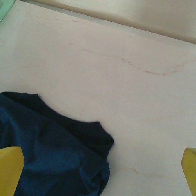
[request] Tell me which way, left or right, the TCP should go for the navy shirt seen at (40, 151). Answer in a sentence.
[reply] To reach the navy shirt seen at (40, 151), the hand has to go left.
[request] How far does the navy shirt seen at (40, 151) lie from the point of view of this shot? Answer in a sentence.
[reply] The depth at the navy shirt seen at (40, 151) is 26.8 centimetres.
